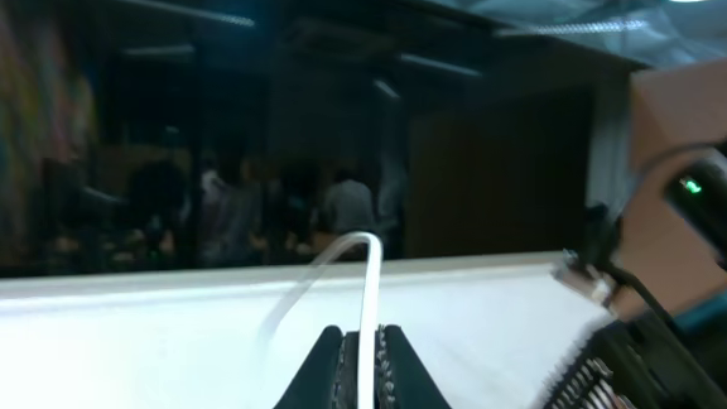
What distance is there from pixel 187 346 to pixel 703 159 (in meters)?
0.542

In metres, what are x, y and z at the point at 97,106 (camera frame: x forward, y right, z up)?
(0.580, -0.379, 0.140)

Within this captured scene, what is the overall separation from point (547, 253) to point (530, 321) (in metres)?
0.185

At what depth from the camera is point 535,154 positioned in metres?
0.931

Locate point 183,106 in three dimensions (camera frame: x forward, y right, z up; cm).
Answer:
(63.3, -27.9, 15.2)

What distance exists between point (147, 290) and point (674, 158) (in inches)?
37.44

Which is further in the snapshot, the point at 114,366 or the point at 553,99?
the point at 553,99

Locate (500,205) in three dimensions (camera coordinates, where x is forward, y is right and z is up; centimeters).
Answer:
(88.9, 29.7, -0.1)

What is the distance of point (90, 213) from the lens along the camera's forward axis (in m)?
0.564

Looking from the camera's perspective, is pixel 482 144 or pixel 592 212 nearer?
pixel 482 144

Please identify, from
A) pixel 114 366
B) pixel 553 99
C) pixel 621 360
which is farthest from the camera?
pixel 553 99

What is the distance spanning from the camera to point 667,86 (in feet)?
2.659

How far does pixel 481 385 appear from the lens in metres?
0.724

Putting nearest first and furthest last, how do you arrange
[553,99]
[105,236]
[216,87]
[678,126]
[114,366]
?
[114,366]
[105,236]
[216,87]
[678,126]
[553,99]

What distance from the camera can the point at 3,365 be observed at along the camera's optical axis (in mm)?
428

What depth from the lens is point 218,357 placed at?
0.524 metres

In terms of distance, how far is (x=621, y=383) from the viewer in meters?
0.223

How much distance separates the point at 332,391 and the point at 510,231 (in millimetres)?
895

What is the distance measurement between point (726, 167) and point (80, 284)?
61.3 centimetres

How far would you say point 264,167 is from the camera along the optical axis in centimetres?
68.8

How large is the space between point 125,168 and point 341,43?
41.2 centimetres

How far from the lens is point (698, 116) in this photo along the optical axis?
0.763 metres

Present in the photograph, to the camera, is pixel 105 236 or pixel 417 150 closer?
pixel 105 236
